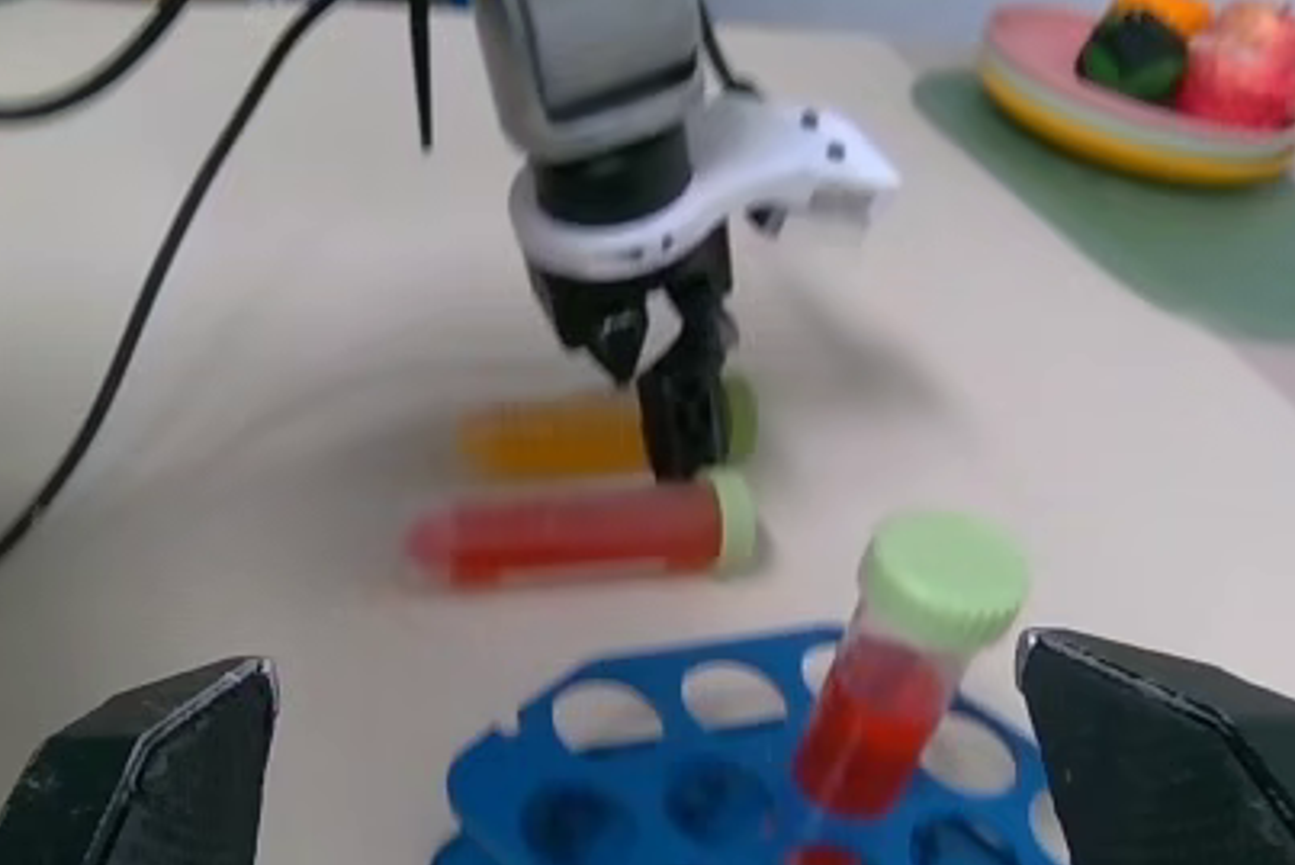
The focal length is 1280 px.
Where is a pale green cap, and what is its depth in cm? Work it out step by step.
Location: (943, 573)
Edge pixels: (871, 544), (1014, 616)
Span in the image = sqrt((1014 - 871)^2 + (616 - 544)^2) = 160 px
Real span: about 3.1 cm
Depth = focal length * real span / span in the image = 1280 * 3.1 / 160 = 24.8 cm
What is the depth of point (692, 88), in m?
0.35
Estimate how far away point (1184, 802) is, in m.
0.08
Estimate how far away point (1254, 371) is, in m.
0.58
